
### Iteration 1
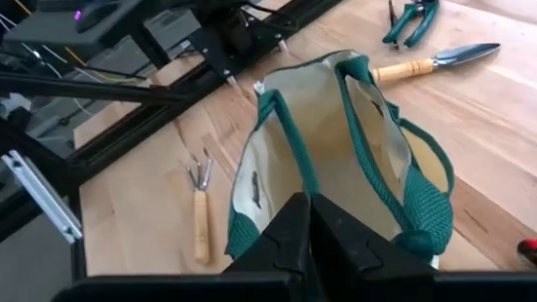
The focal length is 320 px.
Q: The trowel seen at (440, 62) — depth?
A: 37.6 centimetres.

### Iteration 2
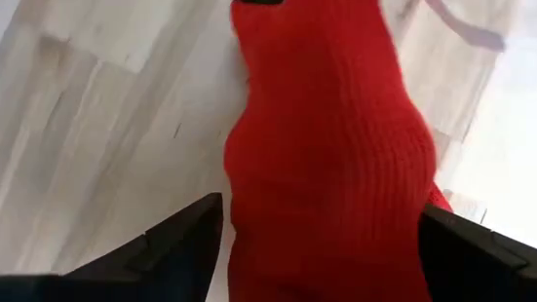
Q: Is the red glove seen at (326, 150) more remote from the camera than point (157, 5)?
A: No.
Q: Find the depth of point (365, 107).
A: 8.4 centimetres.
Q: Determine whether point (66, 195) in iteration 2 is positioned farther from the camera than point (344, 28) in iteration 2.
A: Yes.
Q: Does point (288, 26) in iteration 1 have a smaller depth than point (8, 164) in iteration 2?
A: No.

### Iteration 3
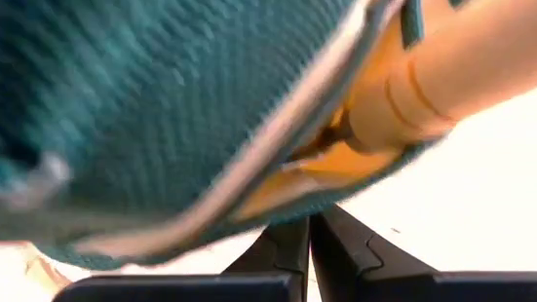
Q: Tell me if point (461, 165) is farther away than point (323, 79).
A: Yes.
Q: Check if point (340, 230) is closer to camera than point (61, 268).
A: Yes.
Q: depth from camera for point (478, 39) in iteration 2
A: 13.5 centimetres.
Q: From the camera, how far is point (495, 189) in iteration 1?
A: 27.6 centimetres.
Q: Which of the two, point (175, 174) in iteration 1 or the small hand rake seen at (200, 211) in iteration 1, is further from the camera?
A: Point (175, 174) in iteration 1.
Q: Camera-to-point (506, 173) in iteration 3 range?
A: 13.9 centimetres.
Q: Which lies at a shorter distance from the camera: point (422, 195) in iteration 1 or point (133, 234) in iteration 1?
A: Point (422, 195) in iteration 1.
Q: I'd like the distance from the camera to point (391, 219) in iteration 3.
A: 15.0 centimetres.
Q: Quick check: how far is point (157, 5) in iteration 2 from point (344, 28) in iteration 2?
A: 7.0 centimetres.
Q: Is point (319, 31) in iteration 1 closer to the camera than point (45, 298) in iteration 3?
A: No.
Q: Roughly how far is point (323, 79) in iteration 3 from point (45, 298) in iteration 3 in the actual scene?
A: 23.1 centimetres.
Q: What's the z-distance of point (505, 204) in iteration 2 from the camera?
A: 14.0 centimetres.
